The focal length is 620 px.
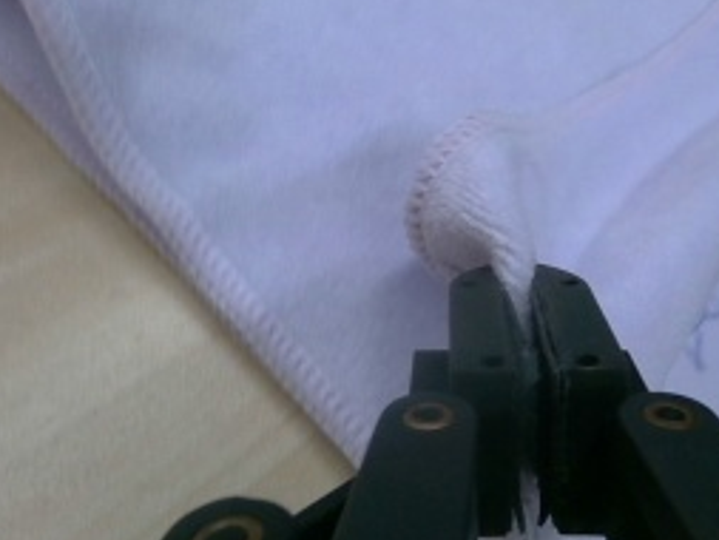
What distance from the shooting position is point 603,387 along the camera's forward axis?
7.3 cm

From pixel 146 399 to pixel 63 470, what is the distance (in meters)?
0.02

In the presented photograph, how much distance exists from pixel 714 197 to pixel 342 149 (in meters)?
0.11

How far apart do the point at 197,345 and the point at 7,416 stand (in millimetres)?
32

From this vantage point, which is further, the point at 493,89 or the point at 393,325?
the point at 493,89

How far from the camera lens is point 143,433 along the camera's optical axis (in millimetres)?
115

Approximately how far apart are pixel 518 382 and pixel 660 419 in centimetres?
1.8

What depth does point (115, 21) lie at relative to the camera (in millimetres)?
132

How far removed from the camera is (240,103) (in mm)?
147

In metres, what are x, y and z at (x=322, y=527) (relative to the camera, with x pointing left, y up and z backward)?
(0.004, -0.026, -0.064)

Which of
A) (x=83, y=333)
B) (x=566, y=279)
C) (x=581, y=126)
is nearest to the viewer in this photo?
(x=566, y=279)

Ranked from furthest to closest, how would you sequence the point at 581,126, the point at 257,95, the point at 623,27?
the point at 623,27
the point at 581,126
the point at 257,95

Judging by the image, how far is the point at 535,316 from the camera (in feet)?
0.30

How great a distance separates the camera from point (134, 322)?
0.12 metres

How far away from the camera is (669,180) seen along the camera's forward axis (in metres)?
0.18

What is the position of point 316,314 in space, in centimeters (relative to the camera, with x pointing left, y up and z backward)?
(0.8, -0.9, -12.3)

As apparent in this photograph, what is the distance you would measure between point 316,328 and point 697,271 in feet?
0.37

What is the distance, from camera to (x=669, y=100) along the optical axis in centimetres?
19.9

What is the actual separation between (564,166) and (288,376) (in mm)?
106

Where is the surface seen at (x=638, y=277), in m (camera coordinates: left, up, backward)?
(-0.074, -0.002, -0.155)

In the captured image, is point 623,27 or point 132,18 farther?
point 623,27

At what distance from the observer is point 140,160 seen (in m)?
0.12
